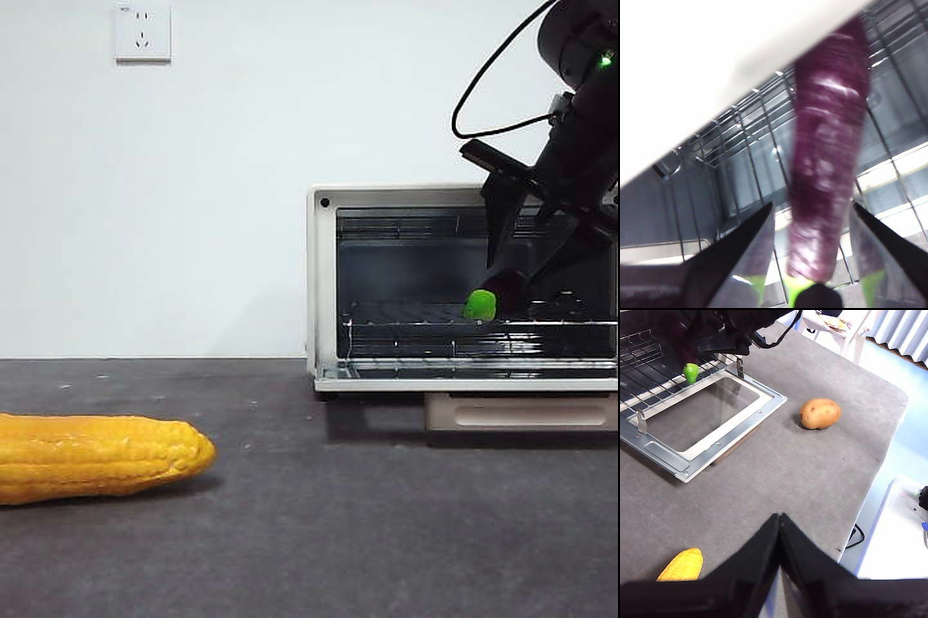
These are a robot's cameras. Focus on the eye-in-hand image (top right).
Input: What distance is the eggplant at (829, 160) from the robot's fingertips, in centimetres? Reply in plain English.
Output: Approximately 2.3 cm.
